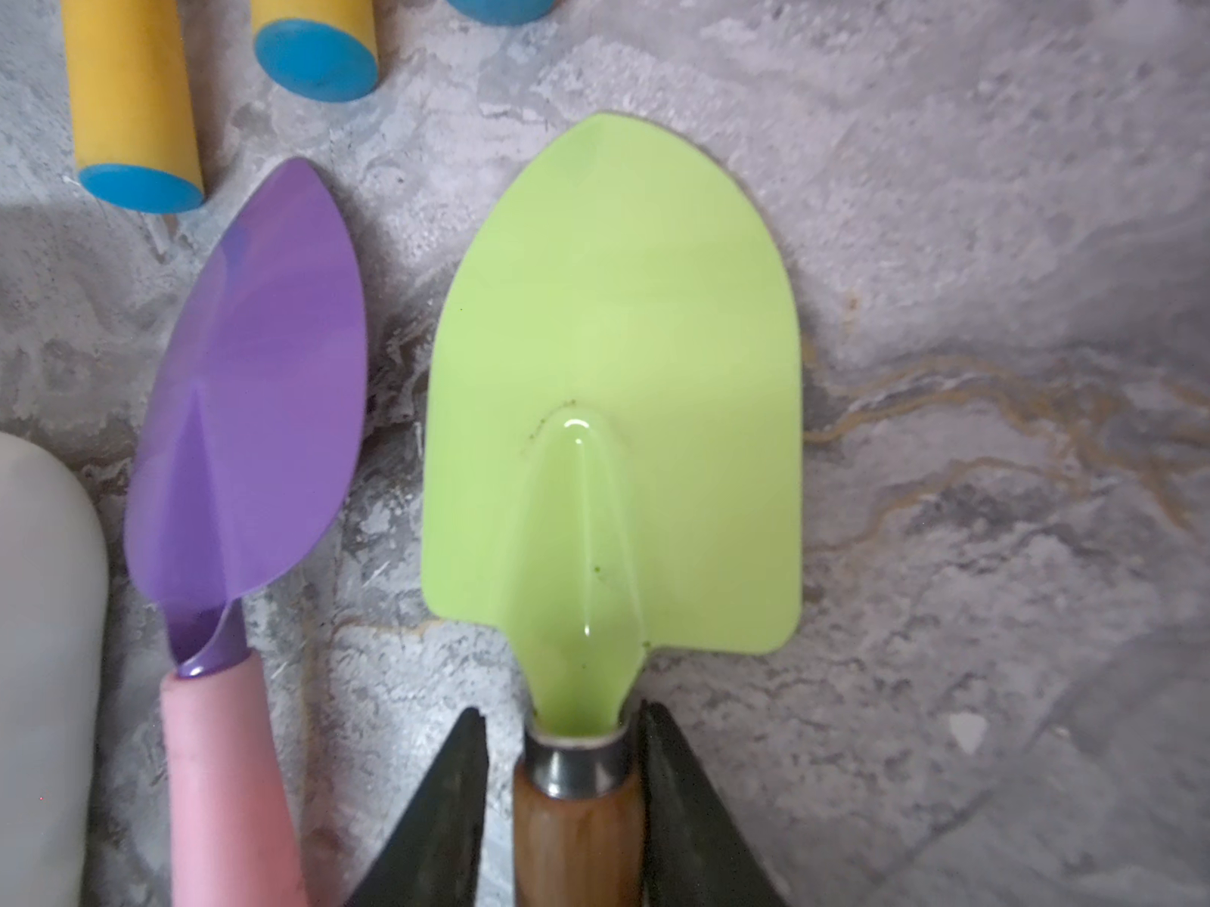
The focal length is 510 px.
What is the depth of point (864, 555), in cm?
8.7
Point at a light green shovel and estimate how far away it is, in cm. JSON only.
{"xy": [614, 493], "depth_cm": 8.6}
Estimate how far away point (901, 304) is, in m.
0.086
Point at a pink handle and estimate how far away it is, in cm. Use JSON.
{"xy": [236, 848], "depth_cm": 9.9}
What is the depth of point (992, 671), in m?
0.081
